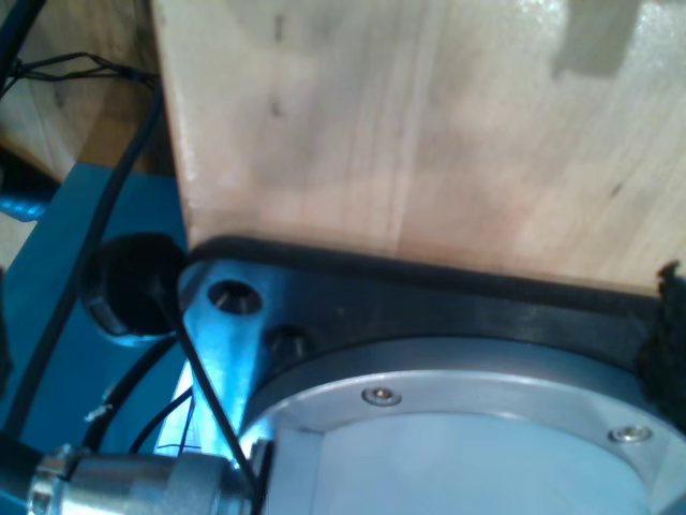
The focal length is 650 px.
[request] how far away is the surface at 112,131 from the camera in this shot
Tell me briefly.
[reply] The surface at 112,131 is at a depth of 129.6 cm.
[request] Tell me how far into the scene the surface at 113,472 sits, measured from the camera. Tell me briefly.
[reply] The surface at 113,472 sits 15.0 cm from the camera.
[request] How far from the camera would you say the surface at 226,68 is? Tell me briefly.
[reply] The scene depth at the surface at 226,68 is 10.7 cm.
